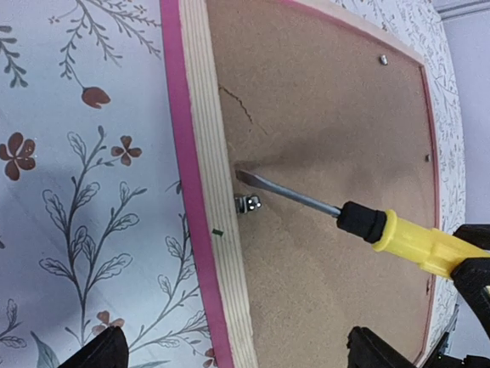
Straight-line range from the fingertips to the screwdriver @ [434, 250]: 90mm.
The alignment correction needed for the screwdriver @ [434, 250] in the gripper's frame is 84mm right and 24mm up.
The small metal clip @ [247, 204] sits 134mm from the camera.
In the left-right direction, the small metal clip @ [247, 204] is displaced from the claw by 5mm right.
